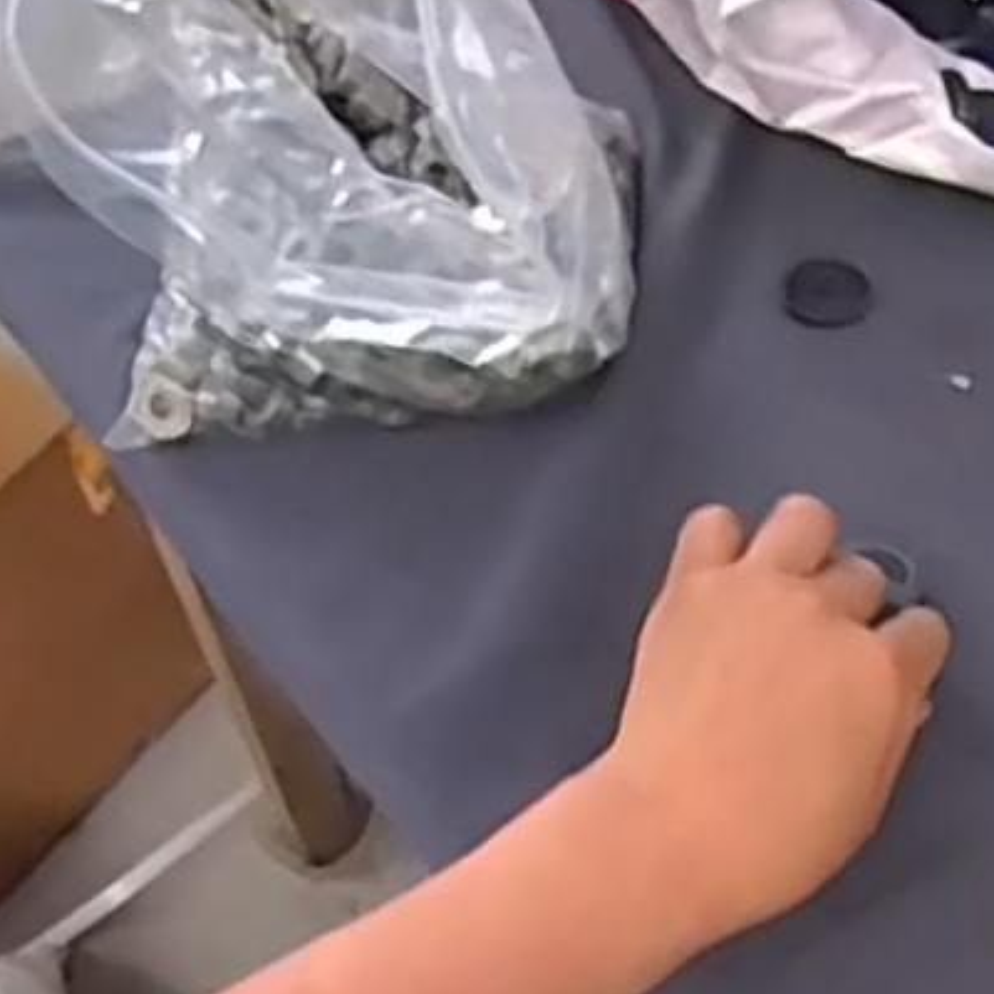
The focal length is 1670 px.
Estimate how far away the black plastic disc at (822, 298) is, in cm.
62.5
